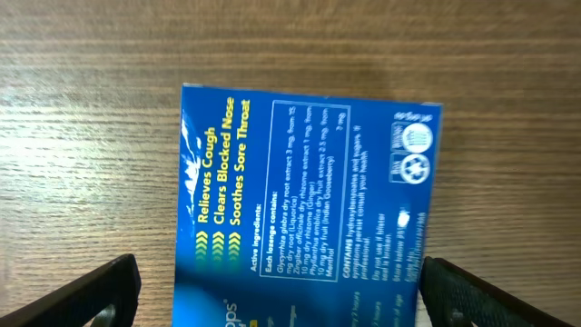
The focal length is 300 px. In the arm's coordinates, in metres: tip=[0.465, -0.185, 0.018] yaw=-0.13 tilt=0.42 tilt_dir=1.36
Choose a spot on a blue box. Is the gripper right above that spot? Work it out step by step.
Blue box: pixel (307, 168)
Where the gripper would land: (287, 270)
Gap right in the image ≈ 0.006 m
Gap up in the image ≈ 0.033 m
Image right, in the arm's axes = (cos(yaw), sin(yaw)) = (cos(-0.13), sin(-0.13)) = (0.992, -0.130)
Image up, in the arm's axes = (-sin(yaw), cos(yaw)) = (0.130, 0.992)
Move = gap right · image right + gap up · image up = 0.006 · (0.992, -0.130) + 0.033 · (0.130, 0.992) = (0.010, 0.032) m
Goal = tip + move = (0.465, -0.185) + (0.010, 0.032) = (0.475, -0.153) m
Distance to move = √(0.010² + 0.032²) = 0.034 m
Lined up (within 0.02 m)? 0.034 ≥ 0.02, so no
